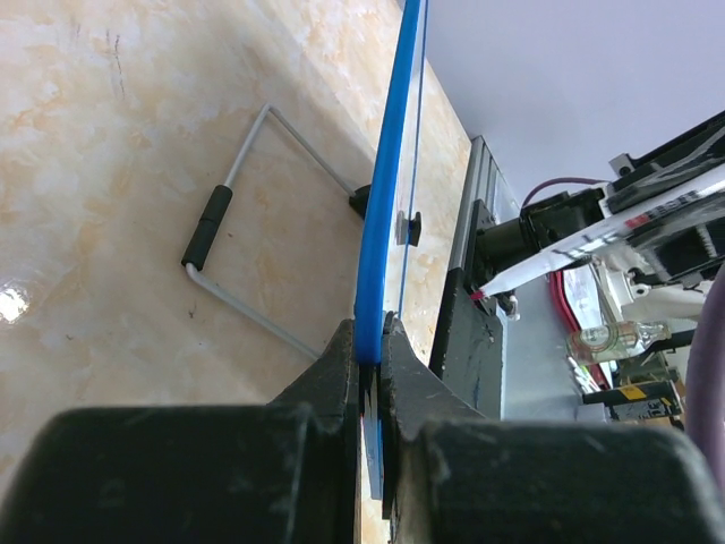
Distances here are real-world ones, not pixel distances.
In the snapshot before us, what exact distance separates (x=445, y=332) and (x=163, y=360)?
29.9 cm

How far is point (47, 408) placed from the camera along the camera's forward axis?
0.154 m

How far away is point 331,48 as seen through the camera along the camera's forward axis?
1.395 ft

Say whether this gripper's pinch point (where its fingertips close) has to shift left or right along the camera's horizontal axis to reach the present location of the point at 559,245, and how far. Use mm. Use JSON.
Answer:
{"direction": "right", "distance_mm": 76}

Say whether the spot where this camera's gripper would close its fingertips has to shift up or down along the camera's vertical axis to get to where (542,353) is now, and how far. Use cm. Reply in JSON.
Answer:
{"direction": "down", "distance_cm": 10.9}

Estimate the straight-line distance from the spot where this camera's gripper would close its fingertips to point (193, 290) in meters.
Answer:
0.111

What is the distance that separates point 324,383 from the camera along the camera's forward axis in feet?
0.294

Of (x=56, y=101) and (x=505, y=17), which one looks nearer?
(x=56, y=101)

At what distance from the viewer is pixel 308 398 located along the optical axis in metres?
0.082

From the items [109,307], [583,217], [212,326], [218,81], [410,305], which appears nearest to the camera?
[109,307]

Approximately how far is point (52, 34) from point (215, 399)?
0.182 m

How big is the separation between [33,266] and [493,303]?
48.4cm

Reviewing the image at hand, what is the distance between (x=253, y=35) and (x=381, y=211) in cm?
29.0

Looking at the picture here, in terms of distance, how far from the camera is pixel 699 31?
621 millimetres

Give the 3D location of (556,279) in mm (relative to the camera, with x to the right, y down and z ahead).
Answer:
(384, 13, 897)

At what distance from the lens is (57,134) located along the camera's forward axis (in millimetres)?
185

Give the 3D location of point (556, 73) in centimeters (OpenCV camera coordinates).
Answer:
(30.4, -32.2, 70.7)

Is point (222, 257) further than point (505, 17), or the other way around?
point (505, 17)

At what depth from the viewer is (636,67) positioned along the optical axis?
67.2cm

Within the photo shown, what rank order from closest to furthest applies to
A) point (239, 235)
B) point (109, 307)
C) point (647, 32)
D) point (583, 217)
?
point (109, 307) → point (239, 235) → point (583, 217) → point (647, 32)

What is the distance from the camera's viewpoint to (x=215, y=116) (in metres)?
0.267

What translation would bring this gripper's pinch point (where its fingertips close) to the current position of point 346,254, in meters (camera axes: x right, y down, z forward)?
(-0.018, -0.033, 0.190)

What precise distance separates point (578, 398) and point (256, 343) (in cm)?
75.3

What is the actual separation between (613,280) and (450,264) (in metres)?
1.238

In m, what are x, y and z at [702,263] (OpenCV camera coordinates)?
(0.165, -0.005, 0.215)

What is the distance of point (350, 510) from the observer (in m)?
0.067

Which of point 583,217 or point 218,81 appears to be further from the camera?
point 583,217
